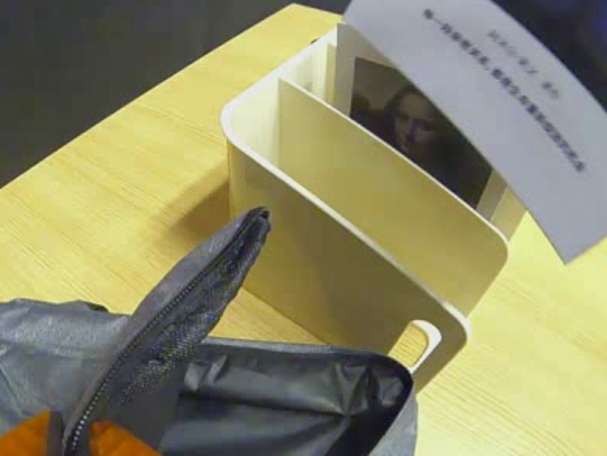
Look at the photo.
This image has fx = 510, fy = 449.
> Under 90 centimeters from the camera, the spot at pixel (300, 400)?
Yes.
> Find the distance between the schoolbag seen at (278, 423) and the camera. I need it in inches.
13.9 inches.
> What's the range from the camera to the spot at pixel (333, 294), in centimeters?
39.1 centimeters.
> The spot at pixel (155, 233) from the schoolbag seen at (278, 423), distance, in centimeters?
26.2 centimeters.
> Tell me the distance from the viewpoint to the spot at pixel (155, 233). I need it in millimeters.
502 millimeters.
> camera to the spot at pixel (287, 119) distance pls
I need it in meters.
0.409 meters.
